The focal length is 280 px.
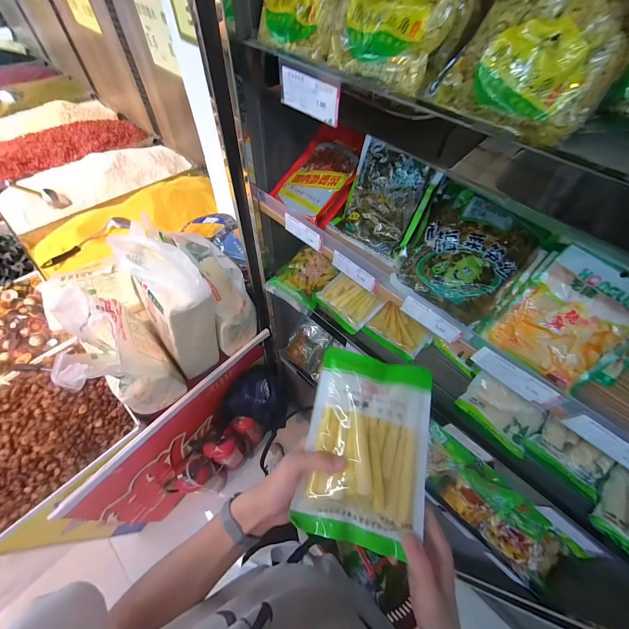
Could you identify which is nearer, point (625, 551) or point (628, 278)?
point (628, 278)

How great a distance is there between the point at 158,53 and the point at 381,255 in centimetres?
136.1

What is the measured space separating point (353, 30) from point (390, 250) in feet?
0.954

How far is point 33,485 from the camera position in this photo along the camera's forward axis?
710mm

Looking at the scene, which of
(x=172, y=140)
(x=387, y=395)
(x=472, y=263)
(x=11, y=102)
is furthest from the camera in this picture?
(x=11, y=102)

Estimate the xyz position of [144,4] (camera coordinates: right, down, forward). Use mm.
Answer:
(-626, -1141, 1018)

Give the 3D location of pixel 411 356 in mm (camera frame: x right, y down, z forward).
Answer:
(225, 98, 643)

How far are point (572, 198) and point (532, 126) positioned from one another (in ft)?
1.435

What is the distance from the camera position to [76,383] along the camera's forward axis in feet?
1.822

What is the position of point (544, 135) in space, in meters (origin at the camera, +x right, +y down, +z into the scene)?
(0.207, -0.161, 0.249)

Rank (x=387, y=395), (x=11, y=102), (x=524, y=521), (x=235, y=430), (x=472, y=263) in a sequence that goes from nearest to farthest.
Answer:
(x=387, y=395)
(x=472, y=263)
(x=524, y=521)
(x=235, y=430)
(x=11, y=102)

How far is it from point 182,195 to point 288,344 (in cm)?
76.6

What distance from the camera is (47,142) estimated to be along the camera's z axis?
141.1 cm

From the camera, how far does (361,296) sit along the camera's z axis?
703 mm

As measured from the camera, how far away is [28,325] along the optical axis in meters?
0.937

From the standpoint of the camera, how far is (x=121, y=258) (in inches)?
25.62

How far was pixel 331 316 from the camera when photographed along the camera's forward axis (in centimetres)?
68.3

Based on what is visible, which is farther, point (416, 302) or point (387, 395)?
point (416, 302)

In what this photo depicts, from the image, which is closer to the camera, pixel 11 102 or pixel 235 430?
pixel 235 430

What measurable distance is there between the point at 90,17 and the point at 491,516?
8.851ft

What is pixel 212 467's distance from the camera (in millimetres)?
1157

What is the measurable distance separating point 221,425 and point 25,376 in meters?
0.648

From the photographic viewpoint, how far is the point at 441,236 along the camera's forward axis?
442 millimetres
